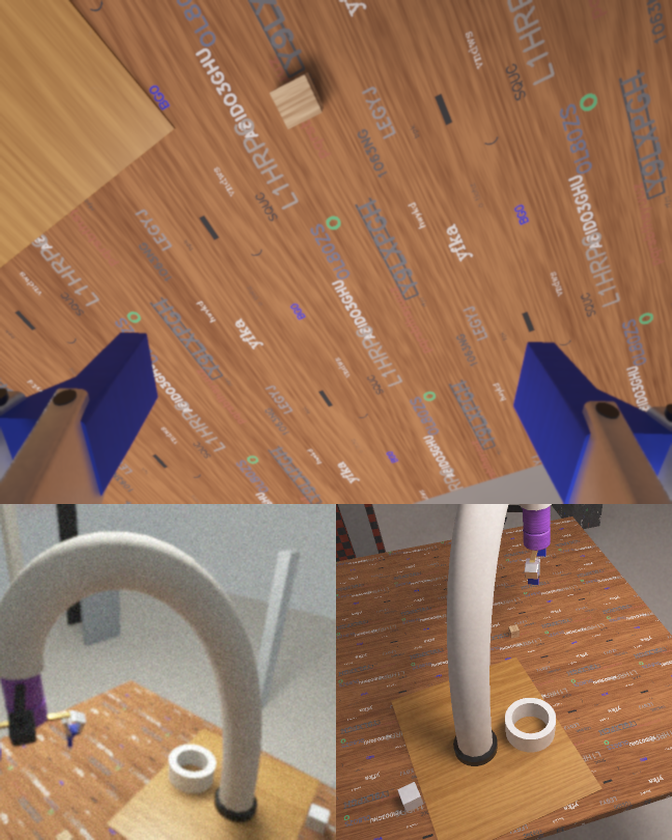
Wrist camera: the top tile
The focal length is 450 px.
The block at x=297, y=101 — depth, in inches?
10.0 in.
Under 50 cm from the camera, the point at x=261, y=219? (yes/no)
yes
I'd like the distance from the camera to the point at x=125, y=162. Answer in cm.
Maybe 29.3 cm.
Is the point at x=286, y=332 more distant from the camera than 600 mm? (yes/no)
no
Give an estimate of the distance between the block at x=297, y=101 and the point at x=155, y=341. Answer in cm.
roughly 22.6 cm
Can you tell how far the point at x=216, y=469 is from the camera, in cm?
The point at x=216, y=469 sits about 42.1 cm away.
